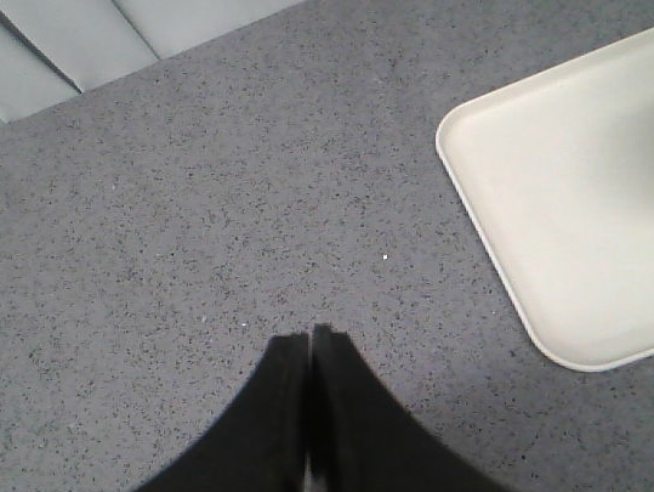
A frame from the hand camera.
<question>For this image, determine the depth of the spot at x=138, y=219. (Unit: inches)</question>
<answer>Approx. 20.0 inches.</answer>
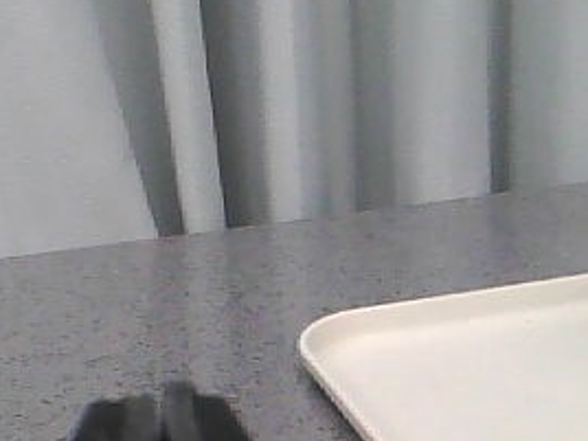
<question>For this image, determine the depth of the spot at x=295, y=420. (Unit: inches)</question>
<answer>Approx. 15.6 inches.</answer>
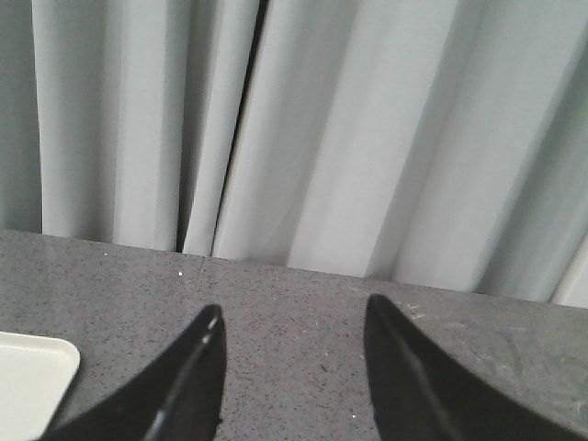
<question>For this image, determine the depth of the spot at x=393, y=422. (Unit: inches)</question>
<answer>Approx. 3.5 inches.</answer>
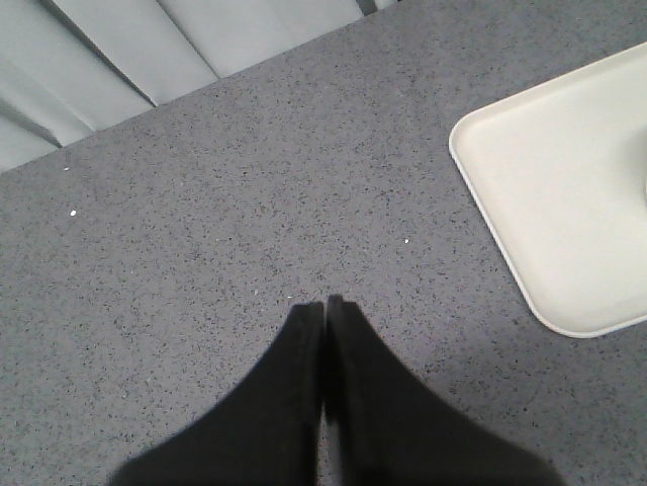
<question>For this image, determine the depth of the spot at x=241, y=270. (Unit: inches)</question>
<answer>Approx. 18.4 inches.</answer>
